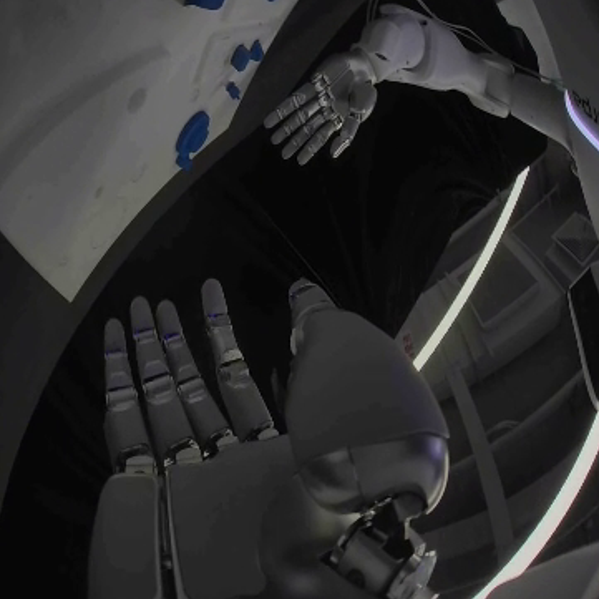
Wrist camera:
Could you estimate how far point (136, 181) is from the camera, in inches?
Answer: 6.3 inches.
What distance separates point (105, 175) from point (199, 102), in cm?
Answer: 11.7 centimeters.
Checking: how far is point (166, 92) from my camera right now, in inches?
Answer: 4.9 inches.
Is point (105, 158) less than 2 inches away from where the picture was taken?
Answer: No.
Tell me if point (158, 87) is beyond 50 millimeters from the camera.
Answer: Yes.
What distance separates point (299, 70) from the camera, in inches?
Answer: 15.7 inches.
